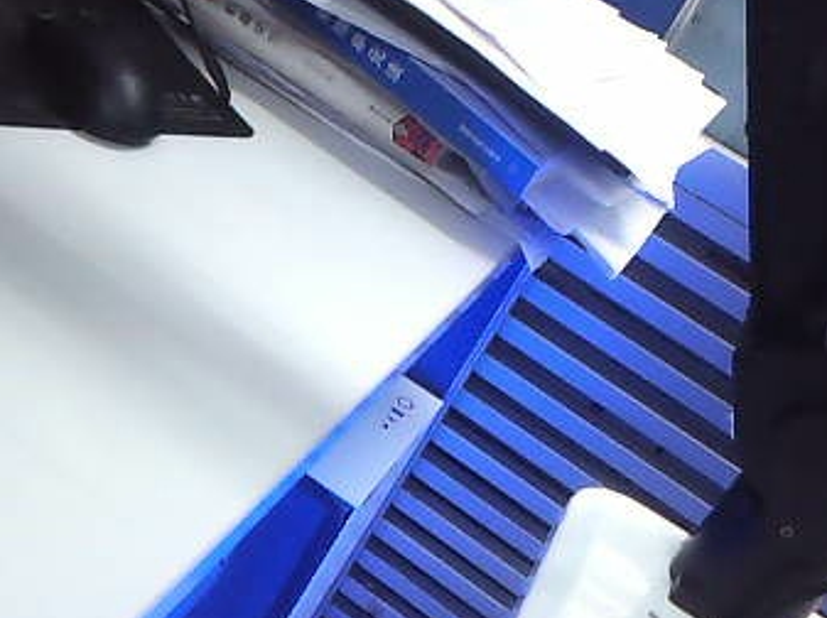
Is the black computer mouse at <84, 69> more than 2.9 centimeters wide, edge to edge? Yes
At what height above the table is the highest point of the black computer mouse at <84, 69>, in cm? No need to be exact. 3 centimeters
